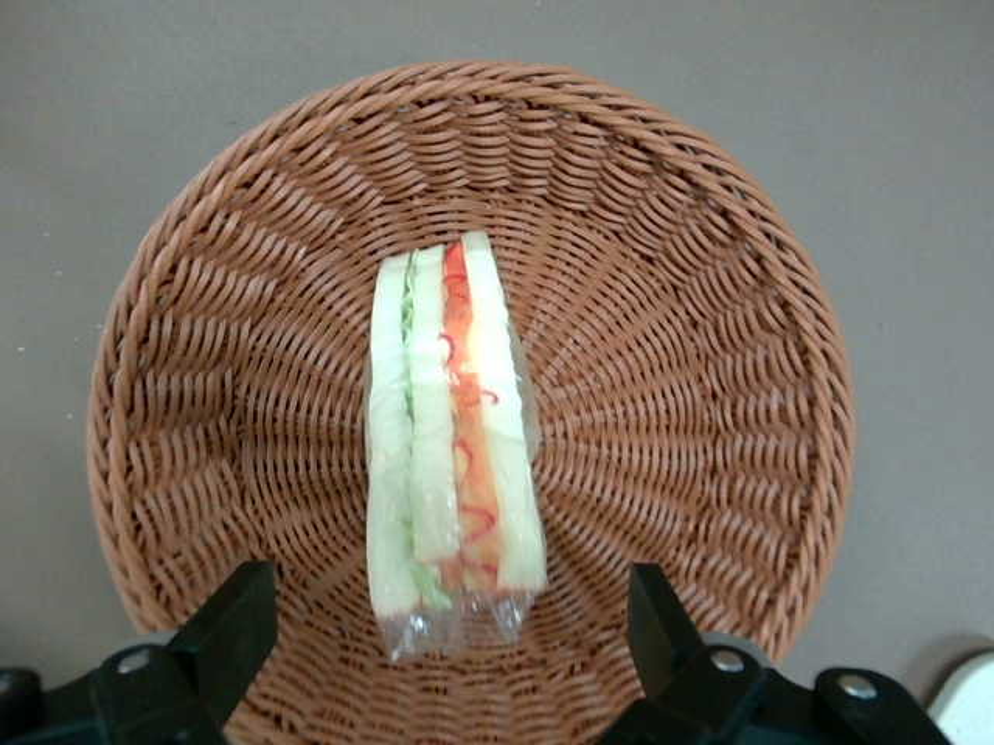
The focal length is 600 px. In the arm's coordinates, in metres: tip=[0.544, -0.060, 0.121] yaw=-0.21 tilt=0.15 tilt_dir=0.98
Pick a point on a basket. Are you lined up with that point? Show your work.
Basket: pixel (235, 311)
Where the gripper would land: (456, 573)
Offset right in the picture ~ -0.093 m
Offset up in the picture ~ 0.080 m
Picture right, in the arm's axes = (cos(yaw), sin(yaw)) = (cos(-0.21), sin(-0.21)) = (0.978, -0.208)
Picture up, in the arm's axes = (-sin(yaw), cos(yaw)) = (0.208, 0.978)
Move = offset right * picture right + offset up * picture up = -0.093 * (0.978, -0.208) + 0.080 * (0.208, 0.978) = (-0.074, 0.098) m
Target = tip + move = (0.544, -0.060) + (-0.074, 0.098) = (0.470, 0.038) m
Distance to move = sqrt((-0.074)**2 + 0.098**2) = 0.123 m
Lined up (within 0.02 m)? 0.123 >= 0.02, so no
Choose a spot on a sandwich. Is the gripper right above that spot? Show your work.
Sandwich: pixel (454, 435)
Where the gripper would land: (456, 573)
Offset right in the picture ~ 0.000 m
Offset up in the picture ~ 0.036 m
Picture right, in the arm's axes = (cos(yaw), sin(yaw)) = (cos(-0.21), sin(-0.21)) = (0.978, -0.208)
Picture up, in the arm's axes = (-sin(yaw), cos(yaw)) = (0.208, 0.978)
Move = offset right * picture right + offset up * picture up = 0.000 * (0.978, -0.208) + 0.036 * (0.208, 0.978) = (0.007, 0.035) m
Target = tip + move = (0.544, -0.060) + (0.007, 0.035) = (0.551, -0.025) m
Distance to move = sqrt(0.007**2 + 0.035**2) = 0.036 m
Lined up (within 0.02 m)? 0.036 >= 0.02, so no
